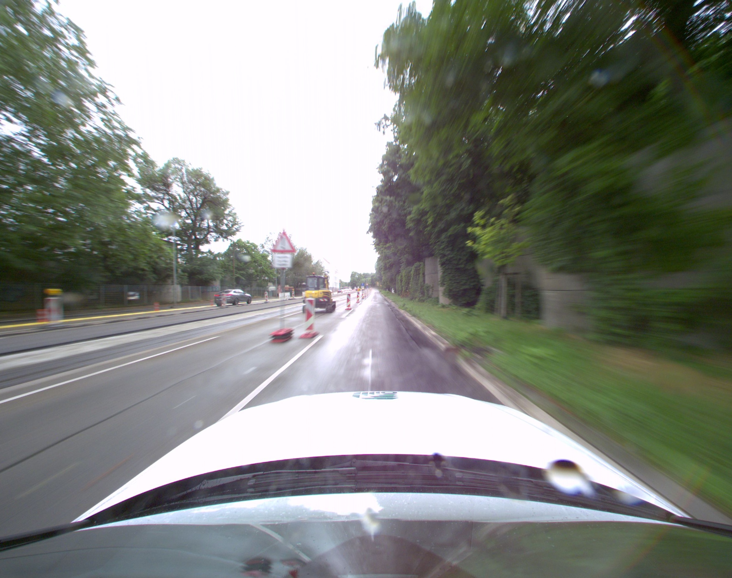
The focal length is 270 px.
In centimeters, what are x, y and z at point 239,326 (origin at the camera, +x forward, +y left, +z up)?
(1183, 567, -165)

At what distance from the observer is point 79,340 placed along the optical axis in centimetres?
858

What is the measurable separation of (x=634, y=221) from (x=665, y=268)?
0.97m

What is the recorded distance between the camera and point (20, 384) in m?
4.59

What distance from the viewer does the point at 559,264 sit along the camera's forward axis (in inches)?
252

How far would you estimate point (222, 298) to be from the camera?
80.5ft

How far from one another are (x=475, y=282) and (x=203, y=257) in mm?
42225

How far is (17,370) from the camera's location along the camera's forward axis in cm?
552

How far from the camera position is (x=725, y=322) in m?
4.28

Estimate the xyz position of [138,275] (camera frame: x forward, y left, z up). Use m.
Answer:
(33.50, 28.41, 1.51)

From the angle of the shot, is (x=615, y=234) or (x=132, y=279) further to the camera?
(x=132, y=279)

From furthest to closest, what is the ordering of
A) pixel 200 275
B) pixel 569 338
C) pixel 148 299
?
pixel 200 275, pixel 148 299, pixel 569 338

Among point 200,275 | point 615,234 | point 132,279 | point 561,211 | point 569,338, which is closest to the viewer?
point 615,234

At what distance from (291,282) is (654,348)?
7711 centimetres

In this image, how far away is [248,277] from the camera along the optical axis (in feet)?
189

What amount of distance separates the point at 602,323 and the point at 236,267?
57.8 meters

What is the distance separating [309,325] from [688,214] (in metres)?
9.02

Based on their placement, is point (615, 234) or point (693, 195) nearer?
point (693, 195)

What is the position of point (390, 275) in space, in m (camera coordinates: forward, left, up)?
(54.01, -3.94, 2.22)

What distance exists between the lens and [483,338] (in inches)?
269

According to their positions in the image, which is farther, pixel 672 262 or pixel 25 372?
pixel 25 372

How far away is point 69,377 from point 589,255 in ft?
32.5

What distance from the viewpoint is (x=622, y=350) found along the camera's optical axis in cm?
477
